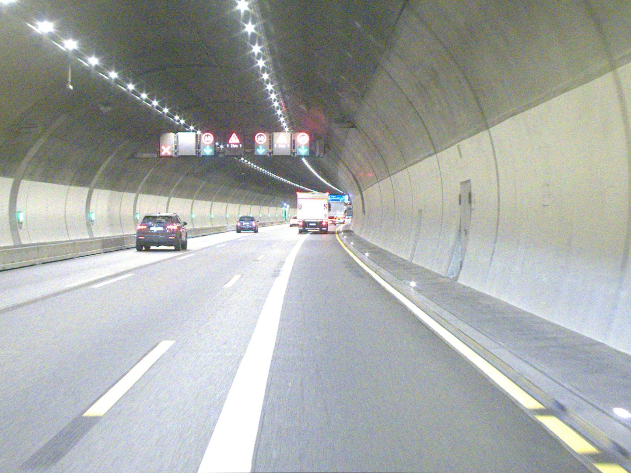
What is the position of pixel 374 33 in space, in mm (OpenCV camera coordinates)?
(1409, -4814, 32289)

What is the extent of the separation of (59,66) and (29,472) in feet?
142

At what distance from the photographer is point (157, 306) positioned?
21.9 metres

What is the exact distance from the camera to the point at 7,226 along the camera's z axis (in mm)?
57557

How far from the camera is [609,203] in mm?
16253

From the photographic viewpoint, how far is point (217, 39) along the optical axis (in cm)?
5201

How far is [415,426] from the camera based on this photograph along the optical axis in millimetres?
9725

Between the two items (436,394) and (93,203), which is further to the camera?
(93,203)

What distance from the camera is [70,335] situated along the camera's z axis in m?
16.8

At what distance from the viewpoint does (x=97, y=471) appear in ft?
26.9

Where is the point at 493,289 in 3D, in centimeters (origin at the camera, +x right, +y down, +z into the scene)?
(320, 94, 2431)

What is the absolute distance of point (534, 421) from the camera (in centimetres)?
993

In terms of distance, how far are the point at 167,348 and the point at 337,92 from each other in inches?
1562

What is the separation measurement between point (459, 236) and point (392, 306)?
10.8 meters

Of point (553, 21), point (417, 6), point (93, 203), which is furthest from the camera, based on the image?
point (93, 203)

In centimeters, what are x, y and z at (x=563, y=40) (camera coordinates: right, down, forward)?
(307, -243, 1677)

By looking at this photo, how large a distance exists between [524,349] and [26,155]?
153 feet

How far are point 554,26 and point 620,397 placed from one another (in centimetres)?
733

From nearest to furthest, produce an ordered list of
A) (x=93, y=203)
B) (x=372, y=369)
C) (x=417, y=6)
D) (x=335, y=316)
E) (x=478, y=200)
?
(x=372, y=369) → (x=335, y=316) → (x=417, y=6) → (x=478, y=200) → (x=93, y=203)

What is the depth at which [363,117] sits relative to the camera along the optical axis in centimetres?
5525

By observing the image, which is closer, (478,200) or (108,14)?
(478,200)

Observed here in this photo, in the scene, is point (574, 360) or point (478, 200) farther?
point (478, 200)

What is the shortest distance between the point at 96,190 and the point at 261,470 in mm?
72453
